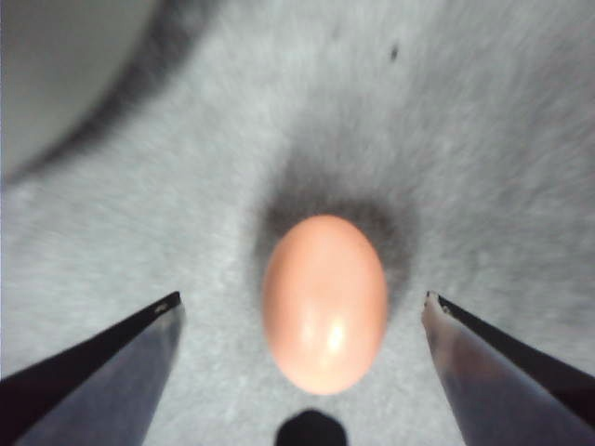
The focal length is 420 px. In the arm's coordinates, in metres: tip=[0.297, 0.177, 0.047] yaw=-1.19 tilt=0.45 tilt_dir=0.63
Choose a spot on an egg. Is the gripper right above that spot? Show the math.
Egg: at (324, 303)
Going straight down, the gripper lands at: (304, 302)
Gap right in the picture ≈ 0.007 m
Gap up in the picture ≈ 0.001 m
Picture right, in the arm's axes = (cos(yaw), sin(yaw)) = (cos(-1.19), sin(-1.19)) = (0.372, -0.928)
Picture up, in the arm's axes = (-sin(yaw), cos(yaw)) = (0.928, 0.372)
Move = gap right * picture right + gap up * picture up = 0.007 * (0.372, -0.928) + 0.001 * (0.928, 0.372) = (0.004, -0.006) m
Target = tip + move = (0.297, 0.177) + (0.004, -0.006) = (0.301, 0.171) m
Distance to move = sqrt(0.004^2 + (-0.006)^2) = 0.007 m
Lined up (within 0.02 m)? 0.007 < 0.02, so yes
